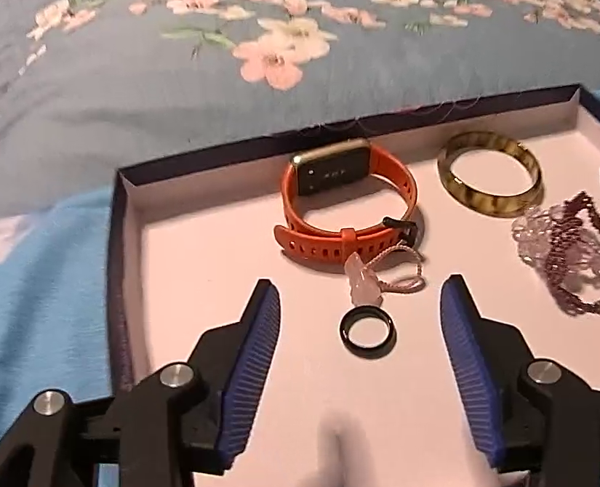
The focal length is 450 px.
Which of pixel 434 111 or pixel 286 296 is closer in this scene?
pixel 286 296

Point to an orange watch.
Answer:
(348,204)

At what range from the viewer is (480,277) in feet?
0.647

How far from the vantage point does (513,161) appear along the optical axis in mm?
246

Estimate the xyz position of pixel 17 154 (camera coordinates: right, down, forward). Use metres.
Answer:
(-0.278, -0.073, 0.367)

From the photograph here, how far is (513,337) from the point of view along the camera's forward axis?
0.291 ft

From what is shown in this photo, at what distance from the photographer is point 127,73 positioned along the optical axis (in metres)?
0.414

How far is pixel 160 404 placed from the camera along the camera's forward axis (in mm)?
75

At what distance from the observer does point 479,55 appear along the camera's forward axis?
476mm

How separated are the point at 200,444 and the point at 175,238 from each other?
0.532 feet

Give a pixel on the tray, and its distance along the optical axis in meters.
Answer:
(209,259), 0.213 meters

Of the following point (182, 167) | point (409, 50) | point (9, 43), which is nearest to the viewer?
point (182, 167)

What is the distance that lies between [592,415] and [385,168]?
18.2 centimetres

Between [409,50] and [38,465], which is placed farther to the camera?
[409,50]

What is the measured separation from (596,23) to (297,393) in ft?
2.676

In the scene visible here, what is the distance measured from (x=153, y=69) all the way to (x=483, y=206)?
0.351 m

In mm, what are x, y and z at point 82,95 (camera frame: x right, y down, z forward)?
(-226, -140, 400)

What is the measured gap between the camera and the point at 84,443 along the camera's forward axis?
73 mm

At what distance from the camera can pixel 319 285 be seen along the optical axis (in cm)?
20.1
